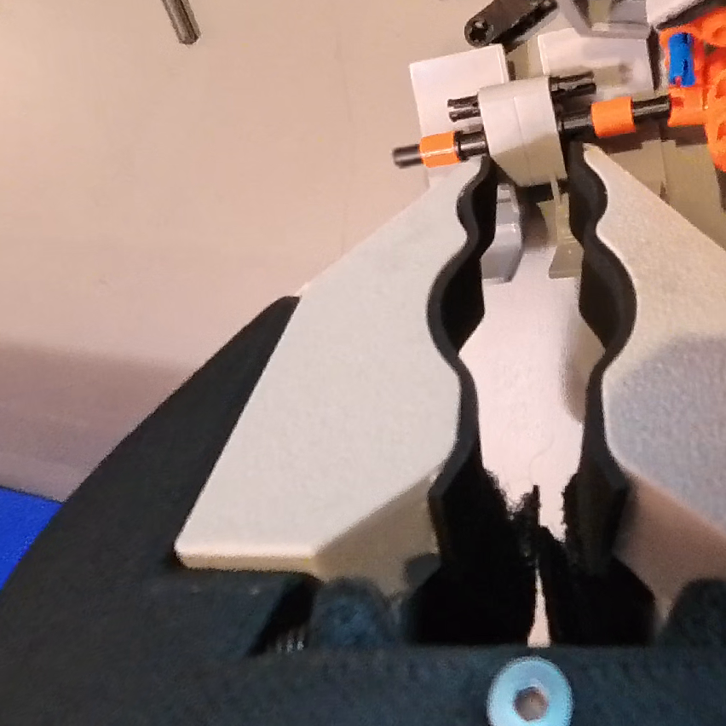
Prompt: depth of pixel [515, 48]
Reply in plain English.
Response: Close to 148 mm.

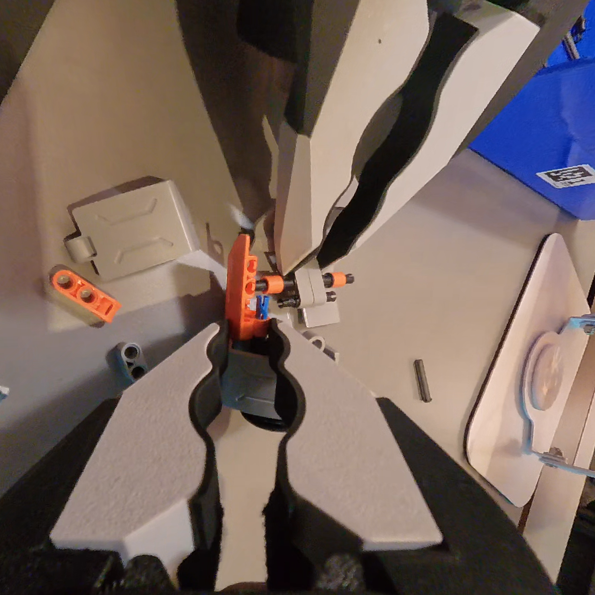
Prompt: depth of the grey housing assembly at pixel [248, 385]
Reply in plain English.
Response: Close to 141 mm.

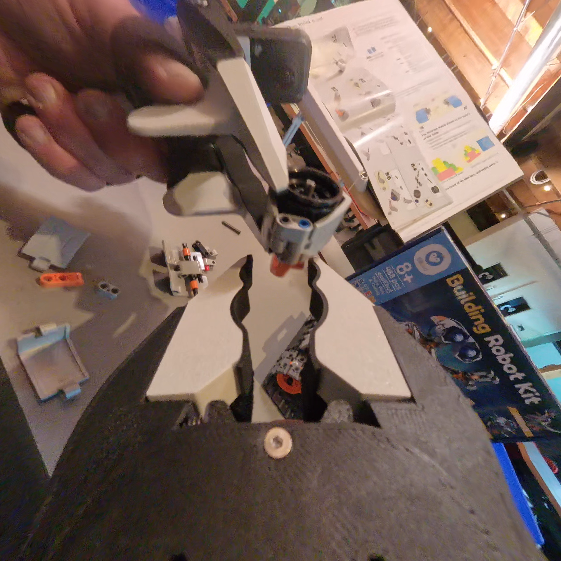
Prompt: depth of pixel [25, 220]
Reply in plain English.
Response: Close to 176 mm.

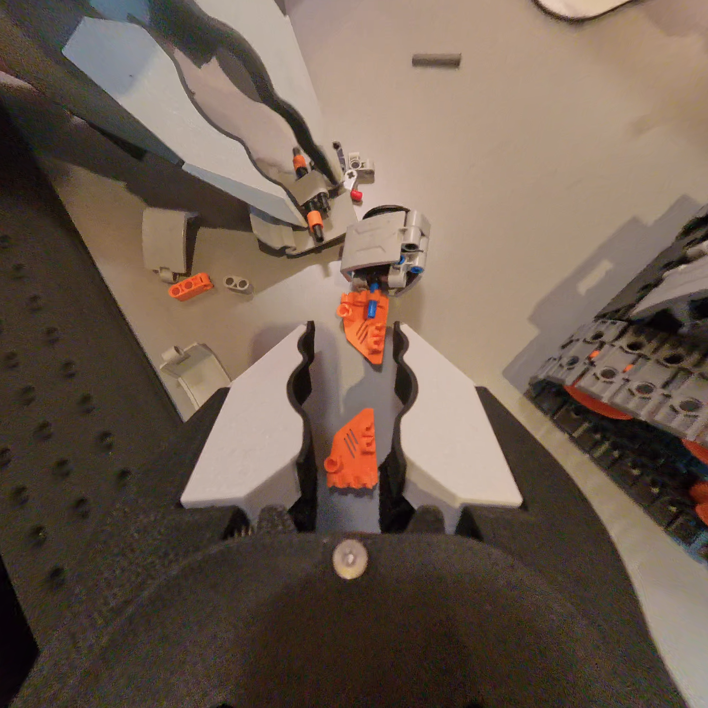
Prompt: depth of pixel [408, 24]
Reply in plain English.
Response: Close to 205 mm.

